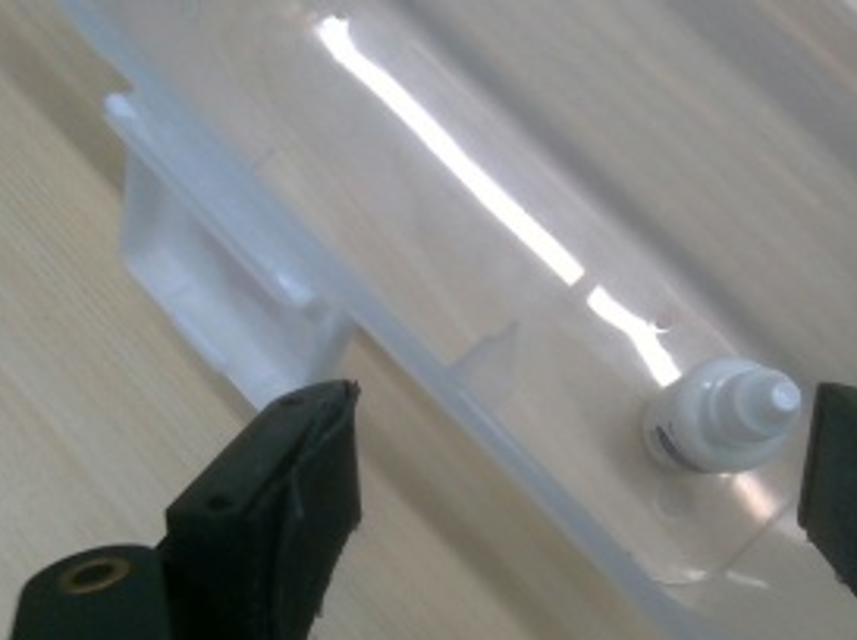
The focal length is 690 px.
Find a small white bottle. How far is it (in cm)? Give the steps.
Pixel: (720, 415)
Edge pixels: (723, 359), (723, 472)
Apparent size = 472 - 359 = 113 px
Real size: about 2.9 cm
Depth = focal length * real size / apparent size = 690 * 2.9 / 113 = 17.7 cm
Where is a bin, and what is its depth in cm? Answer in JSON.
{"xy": [670, 202], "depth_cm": 24.1}
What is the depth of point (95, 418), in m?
0.229
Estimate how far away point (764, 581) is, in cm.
22.3
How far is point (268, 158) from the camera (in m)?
0.243
